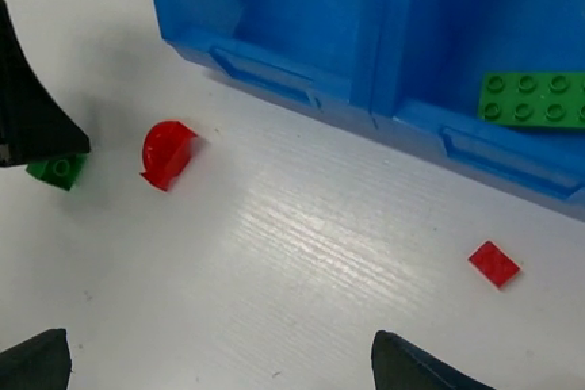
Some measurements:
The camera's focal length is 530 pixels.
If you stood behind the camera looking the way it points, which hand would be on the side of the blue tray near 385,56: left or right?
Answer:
right
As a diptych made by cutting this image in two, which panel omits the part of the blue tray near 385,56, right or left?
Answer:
left
